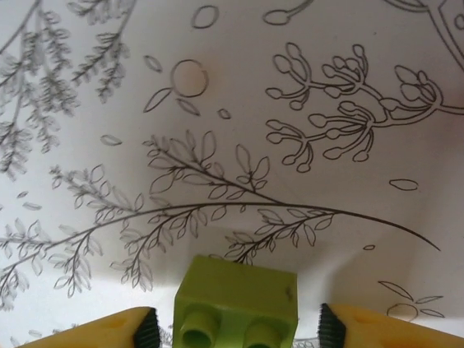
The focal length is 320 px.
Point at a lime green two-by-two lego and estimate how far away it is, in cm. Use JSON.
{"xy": [234, 329], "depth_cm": 8.2}
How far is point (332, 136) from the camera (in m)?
0.08
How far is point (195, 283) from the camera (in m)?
0.09
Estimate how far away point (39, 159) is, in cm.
9.3
